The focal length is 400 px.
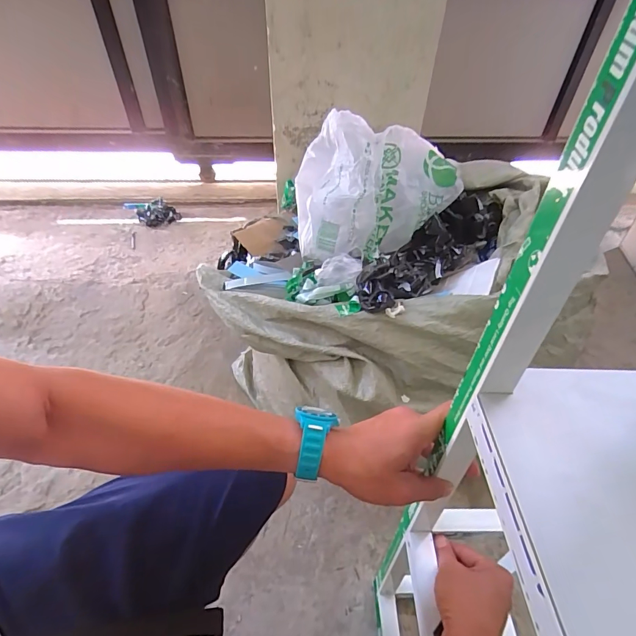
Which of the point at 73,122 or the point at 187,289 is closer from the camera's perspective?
the point at 187,289

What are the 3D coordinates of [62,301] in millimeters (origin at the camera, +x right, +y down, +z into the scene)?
(-752, -48, 1193)

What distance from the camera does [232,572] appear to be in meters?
0.688

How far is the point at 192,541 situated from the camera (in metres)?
0.411

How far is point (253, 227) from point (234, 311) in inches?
12.32

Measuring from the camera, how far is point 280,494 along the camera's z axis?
0.489m

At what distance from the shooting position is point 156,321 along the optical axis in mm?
1125

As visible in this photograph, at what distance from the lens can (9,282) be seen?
4.197 feet

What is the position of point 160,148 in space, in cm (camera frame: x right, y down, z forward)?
(-77.0, -83.0, 198.3)

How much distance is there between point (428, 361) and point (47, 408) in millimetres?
486

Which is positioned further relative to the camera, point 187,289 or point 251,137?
point 251,137

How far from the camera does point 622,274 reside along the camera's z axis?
1336mm

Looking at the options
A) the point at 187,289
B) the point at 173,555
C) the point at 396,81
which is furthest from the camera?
the point at 187,289

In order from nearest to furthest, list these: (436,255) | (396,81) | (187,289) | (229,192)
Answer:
(436,255), (396,81), (187,289), (229,192)

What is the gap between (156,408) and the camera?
0.335 meters

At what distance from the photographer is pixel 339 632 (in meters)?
0.634

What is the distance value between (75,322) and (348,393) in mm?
891

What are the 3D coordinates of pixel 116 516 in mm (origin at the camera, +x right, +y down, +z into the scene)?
(-200, 197, 402)

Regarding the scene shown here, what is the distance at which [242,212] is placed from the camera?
169.6 centimetres

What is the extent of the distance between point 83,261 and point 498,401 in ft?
4.709

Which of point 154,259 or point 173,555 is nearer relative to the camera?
point 173,555

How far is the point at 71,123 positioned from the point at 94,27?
1.521 ft

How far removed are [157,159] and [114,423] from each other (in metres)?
2.013
